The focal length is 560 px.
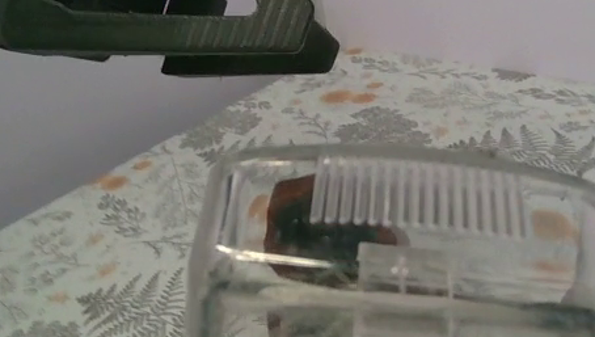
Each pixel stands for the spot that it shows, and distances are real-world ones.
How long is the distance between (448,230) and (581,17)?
632mm

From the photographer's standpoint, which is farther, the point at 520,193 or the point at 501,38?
the point at 501,38

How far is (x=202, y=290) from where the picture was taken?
66 mm

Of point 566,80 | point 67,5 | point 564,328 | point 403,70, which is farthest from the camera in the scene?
point 403,70

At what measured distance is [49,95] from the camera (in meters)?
0.67

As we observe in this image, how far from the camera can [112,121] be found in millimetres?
729

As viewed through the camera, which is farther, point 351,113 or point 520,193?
point 351,113

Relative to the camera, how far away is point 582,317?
0.191 feet

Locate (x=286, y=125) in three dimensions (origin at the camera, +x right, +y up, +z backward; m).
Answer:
(-0.011, 0.052, -0.690)

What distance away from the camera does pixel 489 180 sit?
62mm

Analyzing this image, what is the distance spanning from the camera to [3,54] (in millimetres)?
633

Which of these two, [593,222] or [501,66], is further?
[501,66]

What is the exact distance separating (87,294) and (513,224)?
486 millimetres

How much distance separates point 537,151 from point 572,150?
0.03 metres

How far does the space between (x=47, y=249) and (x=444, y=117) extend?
0.43m

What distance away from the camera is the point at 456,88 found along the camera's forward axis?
67.7cm

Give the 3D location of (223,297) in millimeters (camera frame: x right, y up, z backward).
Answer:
(-8, -14, -64)

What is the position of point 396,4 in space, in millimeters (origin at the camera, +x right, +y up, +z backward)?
(139, 228, -778)

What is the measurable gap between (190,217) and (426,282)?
0.51 metres

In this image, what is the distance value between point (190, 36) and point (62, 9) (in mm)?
32

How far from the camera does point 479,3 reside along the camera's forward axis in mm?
680

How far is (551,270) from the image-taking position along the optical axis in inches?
2.31

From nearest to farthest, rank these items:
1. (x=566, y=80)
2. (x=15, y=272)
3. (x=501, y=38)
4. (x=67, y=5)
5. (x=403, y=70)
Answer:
(x=67, y=5), (x=15, y=272), (x=566, y=80), (x=501, y=38), (x=403, y=70)
